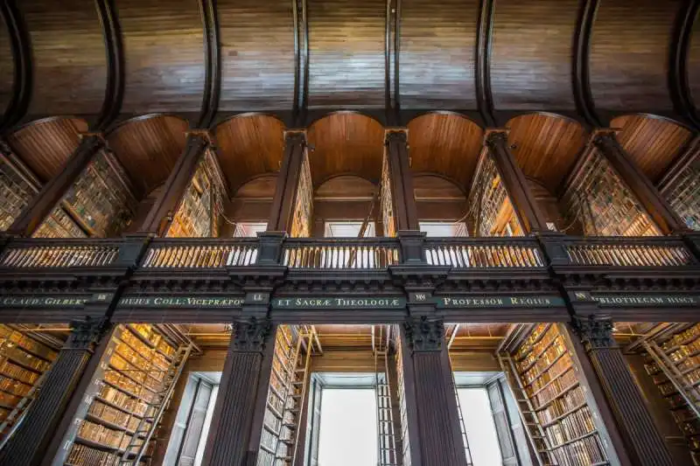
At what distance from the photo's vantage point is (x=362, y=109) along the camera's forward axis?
32.0 feet

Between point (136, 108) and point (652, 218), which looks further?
point (136, 108)

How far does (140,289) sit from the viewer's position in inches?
262

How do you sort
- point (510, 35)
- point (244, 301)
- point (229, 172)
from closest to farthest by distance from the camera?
point (244, 301)
point (510, 35)
point (229, 172)

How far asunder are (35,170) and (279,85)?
6.88 m

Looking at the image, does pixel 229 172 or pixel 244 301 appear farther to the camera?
pixel 229 172

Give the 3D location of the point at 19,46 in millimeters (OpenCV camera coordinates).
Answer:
(-8244, -4652, 9383)

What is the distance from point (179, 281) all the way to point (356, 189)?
20.6ft

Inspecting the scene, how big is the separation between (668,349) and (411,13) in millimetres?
9153

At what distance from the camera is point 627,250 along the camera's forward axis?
704 cm

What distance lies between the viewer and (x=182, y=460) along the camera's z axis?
7793mm

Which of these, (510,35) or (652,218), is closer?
(652,218)

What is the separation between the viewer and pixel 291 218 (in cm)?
795

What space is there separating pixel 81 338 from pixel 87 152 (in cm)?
494

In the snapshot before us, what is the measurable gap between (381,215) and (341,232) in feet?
4.03

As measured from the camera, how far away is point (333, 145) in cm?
1086

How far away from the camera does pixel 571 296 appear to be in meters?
6.37

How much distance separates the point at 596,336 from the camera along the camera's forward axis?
5.96 m

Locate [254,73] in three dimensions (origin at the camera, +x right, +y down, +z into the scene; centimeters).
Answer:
(-246, -408, 964)

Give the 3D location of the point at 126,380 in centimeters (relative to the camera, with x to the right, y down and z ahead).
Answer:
(-401, 265, 675)

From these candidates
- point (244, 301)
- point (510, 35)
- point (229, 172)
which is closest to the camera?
point (244, 301)

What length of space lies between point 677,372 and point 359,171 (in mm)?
8677

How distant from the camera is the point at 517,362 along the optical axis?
8.06 metres
